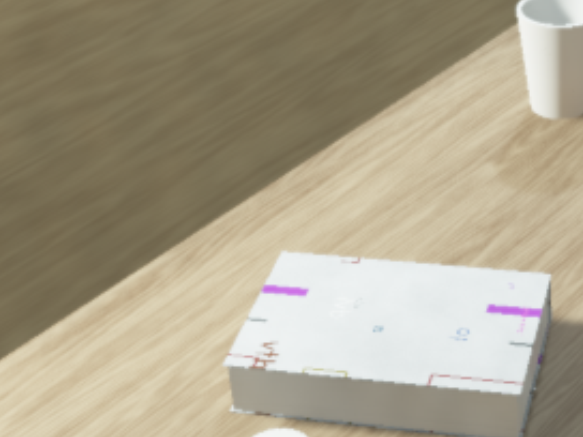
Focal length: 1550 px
What is the depth value of the cup at (560, 50)?
Answer:
115.2 cm.
I'd like the distance from the camera to the book at (393, 345).
Answer:
91.1 cm.
From the camera, how far is pixel (554, 82)?
Answer:
117.2 cm.
At what distance from the camera does pixel (423, 95) appear?
Answer:
124.5 cm.
